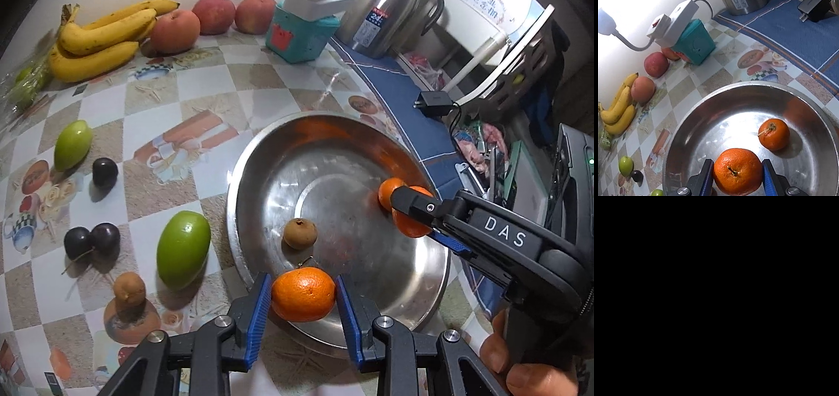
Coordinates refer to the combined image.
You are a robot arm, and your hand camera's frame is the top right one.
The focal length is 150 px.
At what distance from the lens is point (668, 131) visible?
27.7 centimetres

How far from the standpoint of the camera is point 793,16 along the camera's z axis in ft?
0.925

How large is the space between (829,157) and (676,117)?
0.260 m

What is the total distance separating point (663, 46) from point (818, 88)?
291mm

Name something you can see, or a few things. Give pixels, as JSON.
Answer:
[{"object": "charger", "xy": [814, 7]}]

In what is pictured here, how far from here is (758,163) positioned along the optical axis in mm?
99

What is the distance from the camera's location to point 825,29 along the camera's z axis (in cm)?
21.9

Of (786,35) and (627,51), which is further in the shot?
(627,51)

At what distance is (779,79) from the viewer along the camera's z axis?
212mm

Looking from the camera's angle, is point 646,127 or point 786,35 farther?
point 646,127

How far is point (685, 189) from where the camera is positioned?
7.4 cm

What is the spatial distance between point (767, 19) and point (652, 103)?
0.357 meters

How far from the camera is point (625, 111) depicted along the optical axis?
383mm

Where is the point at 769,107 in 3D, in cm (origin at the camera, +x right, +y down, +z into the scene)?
(6.7, 1.1, 18.8)

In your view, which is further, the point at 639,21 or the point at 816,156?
the point at 639,21

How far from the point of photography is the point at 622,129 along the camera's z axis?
390mm

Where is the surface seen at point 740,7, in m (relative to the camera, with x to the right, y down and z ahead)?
(0.053, -0.265, 0.371)

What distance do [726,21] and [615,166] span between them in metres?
0.552
